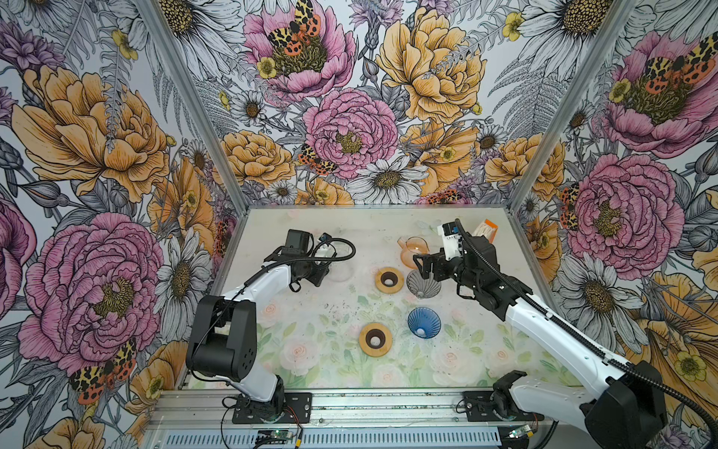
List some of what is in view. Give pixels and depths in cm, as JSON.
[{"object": "blue ribbed dripper", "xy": [425, 324], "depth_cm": 87.0}]
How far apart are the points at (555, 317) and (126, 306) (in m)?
0.913
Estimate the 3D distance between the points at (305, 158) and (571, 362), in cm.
98.7
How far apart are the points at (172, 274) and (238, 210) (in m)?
0.476
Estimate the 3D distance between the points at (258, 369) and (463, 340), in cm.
60.0
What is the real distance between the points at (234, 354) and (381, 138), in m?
0.831
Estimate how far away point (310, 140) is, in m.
1.035
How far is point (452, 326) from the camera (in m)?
0.901
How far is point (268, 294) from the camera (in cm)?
57.4
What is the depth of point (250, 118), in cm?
96.8
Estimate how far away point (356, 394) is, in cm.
78.7
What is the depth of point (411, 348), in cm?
86.0
